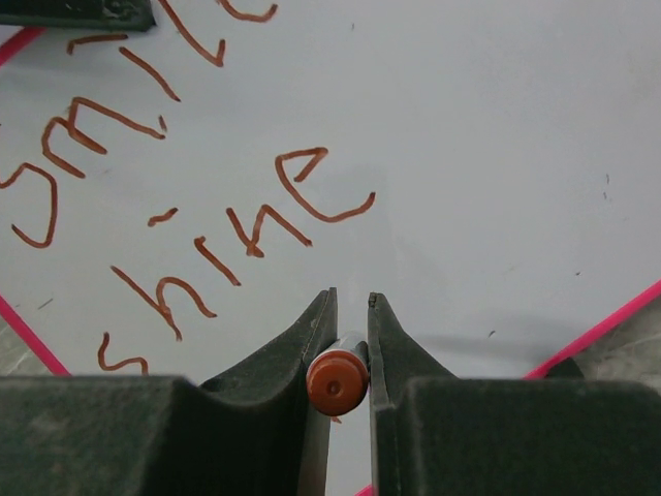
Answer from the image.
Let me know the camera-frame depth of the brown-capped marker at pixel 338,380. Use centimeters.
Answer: About 8.2 centimeters.
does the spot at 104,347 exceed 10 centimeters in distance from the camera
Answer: yes
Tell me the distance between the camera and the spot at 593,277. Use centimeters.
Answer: 21.0 centimeters, roughly.
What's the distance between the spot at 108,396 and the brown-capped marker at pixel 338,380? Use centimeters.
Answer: Roughly 5.2 centimeters.
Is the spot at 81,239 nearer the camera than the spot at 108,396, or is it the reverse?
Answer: The spot at 108,396 is closer to the camera.
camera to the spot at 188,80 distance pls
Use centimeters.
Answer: I'd say 21.5 centimeters.
